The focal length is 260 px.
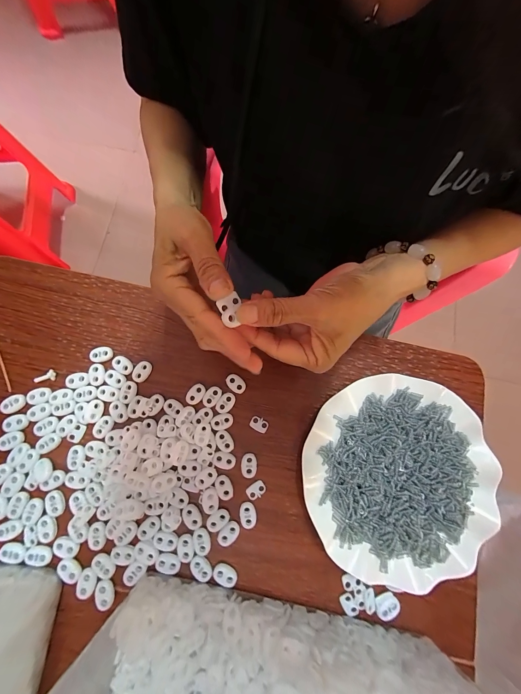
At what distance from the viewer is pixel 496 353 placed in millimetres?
1534

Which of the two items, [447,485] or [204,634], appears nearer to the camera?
[204,634]

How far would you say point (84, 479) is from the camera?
25.4cm

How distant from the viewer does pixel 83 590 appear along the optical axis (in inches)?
9.27

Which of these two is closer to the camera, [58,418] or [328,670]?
[328,670]

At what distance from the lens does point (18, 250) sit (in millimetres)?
704

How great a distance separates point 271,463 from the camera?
26.8 cm

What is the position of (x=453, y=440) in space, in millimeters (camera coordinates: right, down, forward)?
(193, 93, 265)

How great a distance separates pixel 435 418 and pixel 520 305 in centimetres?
178.3

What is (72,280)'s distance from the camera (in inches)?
11.72

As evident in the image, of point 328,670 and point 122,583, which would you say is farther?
point 122,583

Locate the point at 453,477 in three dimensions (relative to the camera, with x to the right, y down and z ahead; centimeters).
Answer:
(18.7, 12.6, 25.6)

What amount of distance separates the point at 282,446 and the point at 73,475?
0.670ft

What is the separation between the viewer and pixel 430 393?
0.270 m

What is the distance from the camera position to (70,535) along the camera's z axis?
245 millimetres

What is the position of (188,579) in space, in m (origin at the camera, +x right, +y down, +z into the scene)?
(-0.066, 0.214, 0.243)

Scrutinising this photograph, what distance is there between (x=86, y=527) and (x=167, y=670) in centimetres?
13.2

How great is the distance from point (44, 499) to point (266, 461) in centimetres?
21.1

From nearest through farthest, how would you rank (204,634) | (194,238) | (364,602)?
1. (194,238)
2. (204,634)
3. (364,602)

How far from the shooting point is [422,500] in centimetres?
25.1

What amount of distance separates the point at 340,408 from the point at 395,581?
6.15 inches

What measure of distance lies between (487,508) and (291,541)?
0.620 ft

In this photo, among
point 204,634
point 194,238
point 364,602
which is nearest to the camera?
point 194,238
